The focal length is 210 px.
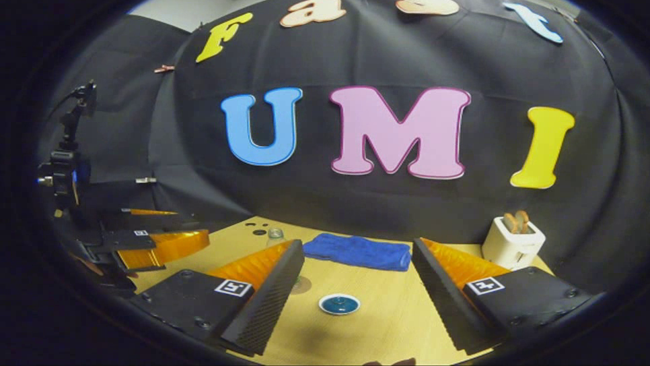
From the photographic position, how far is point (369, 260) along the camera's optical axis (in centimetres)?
58.6

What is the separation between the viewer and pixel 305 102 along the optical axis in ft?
1.810

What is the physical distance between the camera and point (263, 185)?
717mm

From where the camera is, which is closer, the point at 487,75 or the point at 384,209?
the point at 487,75

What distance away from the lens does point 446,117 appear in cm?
42.1

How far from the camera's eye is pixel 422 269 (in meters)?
0.109

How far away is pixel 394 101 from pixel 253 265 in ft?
1.669

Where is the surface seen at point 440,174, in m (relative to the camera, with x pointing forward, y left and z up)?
(0.486, -0.308, 0.023)

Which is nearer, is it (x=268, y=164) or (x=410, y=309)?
(x=410, y=309)

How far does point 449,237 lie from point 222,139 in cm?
86.6

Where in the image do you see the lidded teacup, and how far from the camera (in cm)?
[339,304], 39.6 cm

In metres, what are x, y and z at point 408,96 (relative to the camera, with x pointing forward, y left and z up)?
(0.442, -0.204, 0.249)

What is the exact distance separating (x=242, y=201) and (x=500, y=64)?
1.037 m

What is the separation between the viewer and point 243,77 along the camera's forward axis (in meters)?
0.569

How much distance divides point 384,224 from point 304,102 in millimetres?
486

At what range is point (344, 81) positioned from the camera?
0.486 meters

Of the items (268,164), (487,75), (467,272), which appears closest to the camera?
(467,272)

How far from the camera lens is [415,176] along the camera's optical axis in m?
0.516
